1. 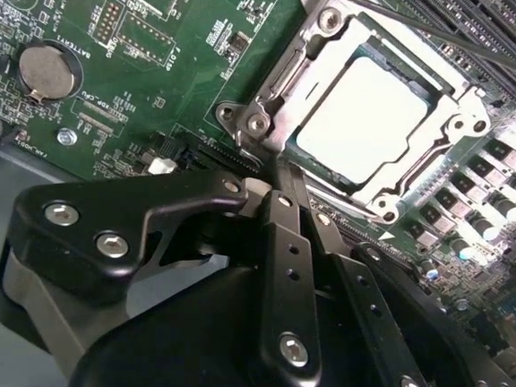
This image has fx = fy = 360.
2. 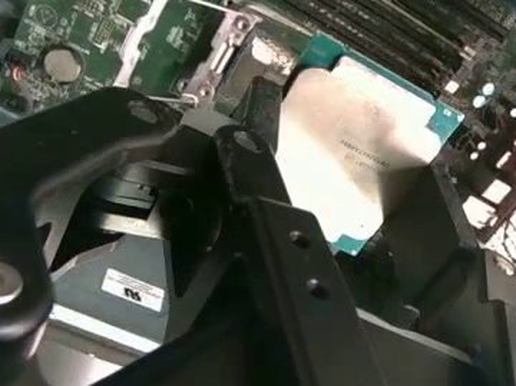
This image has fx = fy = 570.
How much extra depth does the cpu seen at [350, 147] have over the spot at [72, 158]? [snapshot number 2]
Around 55 mm
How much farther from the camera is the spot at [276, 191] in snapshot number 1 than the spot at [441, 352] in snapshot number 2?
33 mm
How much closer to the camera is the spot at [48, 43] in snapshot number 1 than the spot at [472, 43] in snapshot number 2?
199 mm
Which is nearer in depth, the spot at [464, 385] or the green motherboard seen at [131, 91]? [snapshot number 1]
The spot at [464, 385]
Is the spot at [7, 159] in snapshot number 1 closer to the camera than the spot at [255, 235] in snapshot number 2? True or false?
False
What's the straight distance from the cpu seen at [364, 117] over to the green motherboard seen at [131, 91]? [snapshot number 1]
Around 96 mm
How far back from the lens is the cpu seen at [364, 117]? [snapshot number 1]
Around 145 mm
